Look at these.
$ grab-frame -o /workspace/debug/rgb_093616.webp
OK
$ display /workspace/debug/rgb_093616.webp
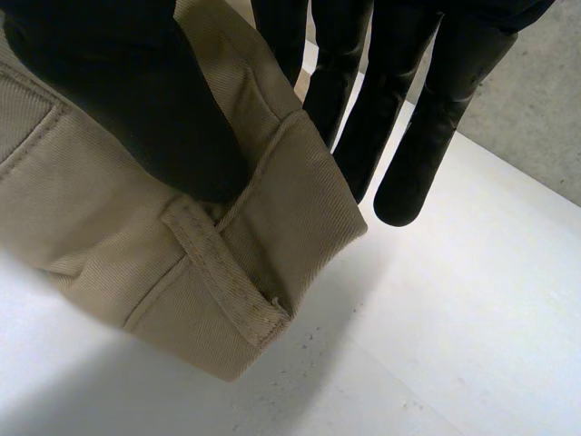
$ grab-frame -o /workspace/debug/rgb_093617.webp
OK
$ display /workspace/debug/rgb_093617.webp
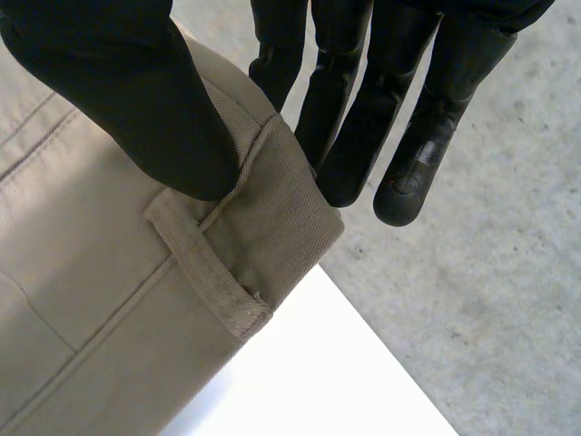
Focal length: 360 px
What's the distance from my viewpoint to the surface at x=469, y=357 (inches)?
It's about 22.4 in away.

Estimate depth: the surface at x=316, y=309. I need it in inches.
Roughly 21.4 in from the viewpoint.

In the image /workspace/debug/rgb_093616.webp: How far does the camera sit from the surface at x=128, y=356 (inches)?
Its depth is about 4.9 in.

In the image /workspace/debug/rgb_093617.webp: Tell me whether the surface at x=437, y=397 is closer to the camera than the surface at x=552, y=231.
nope

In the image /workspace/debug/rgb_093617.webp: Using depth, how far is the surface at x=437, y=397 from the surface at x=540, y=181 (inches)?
Somewhere around 15.0 in.

